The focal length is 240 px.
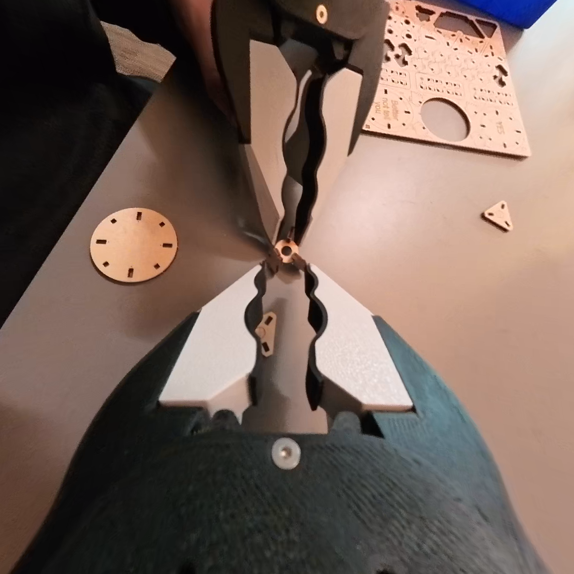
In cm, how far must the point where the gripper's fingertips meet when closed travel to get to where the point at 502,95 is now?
31.4

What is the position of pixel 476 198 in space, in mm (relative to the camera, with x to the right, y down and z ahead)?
(175, -81, 222)

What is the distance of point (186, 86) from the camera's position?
0.655 ft

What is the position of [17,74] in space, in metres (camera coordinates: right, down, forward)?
(-0.163, -0.128, 0.145)

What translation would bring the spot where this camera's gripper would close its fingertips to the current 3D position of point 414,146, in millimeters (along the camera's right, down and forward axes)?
(119, -117, 72)

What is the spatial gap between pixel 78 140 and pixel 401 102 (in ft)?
0.897

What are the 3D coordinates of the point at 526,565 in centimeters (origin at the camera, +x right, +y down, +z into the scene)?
(4.0, 4.6, 4.0)

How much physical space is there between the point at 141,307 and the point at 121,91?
0.632 ft

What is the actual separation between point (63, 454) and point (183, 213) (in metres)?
0.159

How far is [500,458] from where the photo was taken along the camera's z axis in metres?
0.170

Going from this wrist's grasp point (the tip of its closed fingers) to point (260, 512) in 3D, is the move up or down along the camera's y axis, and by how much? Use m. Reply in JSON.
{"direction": "down", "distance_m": 0.054}

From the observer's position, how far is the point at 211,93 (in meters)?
0.155

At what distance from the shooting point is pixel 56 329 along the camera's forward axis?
0.146 metres

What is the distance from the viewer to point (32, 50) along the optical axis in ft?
0.487

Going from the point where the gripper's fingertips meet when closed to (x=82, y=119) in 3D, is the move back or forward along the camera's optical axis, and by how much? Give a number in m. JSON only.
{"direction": "forward", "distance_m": 0.022}

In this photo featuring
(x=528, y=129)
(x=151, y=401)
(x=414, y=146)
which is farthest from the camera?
(x=528, y=129)

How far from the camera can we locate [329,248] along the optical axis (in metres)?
0.187

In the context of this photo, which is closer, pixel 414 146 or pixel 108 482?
pixel 108 482

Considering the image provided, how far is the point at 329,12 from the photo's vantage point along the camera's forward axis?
0.366 feet

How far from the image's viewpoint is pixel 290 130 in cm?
21.0

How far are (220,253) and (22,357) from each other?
0.128 m

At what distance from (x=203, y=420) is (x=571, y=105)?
472 millimetres

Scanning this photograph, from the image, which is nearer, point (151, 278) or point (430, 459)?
point (430, 459)

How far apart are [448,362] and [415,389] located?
14.6cm

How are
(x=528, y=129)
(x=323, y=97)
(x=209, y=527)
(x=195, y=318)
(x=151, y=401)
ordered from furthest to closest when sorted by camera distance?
1. (x=528, y=129)
2. (x=323, y=97)
3. (x=195, y=318)
4. (x=151, y=401)
5. (x=209, y=527)

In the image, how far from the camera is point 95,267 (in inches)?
6.18

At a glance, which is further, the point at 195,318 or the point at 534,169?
the point at 534,169
